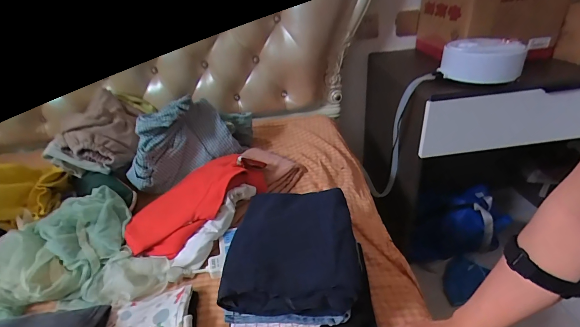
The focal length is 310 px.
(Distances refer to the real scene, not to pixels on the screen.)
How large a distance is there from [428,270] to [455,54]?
85.7 centimetres

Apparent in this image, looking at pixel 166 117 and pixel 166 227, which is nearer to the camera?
pixel 166 227

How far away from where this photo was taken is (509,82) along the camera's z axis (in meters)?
0.866

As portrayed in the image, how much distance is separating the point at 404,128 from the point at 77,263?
37.63 inches

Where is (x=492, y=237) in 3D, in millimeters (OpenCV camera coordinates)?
(812, 295, 1254)

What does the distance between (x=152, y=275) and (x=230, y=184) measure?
0.251 meters

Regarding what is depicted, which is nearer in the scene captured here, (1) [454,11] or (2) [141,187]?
(2) [141,187]

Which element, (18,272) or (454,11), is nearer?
(18,272)

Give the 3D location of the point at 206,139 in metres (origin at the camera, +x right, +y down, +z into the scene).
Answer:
(-0.246, -0.070, 0.926)

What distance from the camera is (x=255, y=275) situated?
1.518ft

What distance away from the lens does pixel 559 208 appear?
32.3cm

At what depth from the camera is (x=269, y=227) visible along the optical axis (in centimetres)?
56.6

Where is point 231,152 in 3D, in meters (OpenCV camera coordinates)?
(-0.180, -0.034, 0.970)

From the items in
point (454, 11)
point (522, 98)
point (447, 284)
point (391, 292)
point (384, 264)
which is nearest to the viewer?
point (391, 292)

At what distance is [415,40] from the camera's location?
139.8cm

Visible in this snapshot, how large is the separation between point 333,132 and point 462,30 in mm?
525

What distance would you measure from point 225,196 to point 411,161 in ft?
2.082

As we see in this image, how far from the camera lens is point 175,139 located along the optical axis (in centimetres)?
86.8

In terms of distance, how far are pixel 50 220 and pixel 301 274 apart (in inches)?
24.81

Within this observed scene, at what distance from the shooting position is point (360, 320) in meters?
0.496

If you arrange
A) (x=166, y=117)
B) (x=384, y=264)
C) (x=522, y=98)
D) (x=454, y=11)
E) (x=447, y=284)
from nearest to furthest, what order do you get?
(x=384, y=264) → (x=166, y=117) → (x=522, y=98) → (x=454, y=11) → (x=447, y=284)

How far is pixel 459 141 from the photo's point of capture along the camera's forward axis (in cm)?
95.1

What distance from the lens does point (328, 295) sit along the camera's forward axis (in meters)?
0.450
